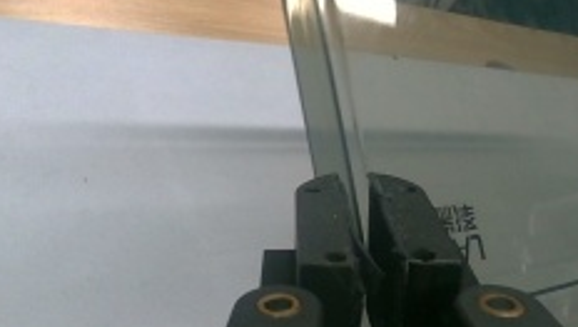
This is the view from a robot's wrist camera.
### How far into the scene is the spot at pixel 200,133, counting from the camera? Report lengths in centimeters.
18.3 centimeters

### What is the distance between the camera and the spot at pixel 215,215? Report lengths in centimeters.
15.9 centimeters

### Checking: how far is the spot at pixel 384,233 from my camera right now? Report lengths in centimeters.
9.0 centimeters

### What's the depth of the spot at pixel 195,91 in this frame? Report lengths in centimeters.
19.9 centimeters

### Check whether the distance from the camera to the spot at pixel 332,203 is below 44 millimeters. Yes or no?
No

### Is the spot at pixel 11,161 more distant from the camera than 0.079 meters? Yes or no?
Yes

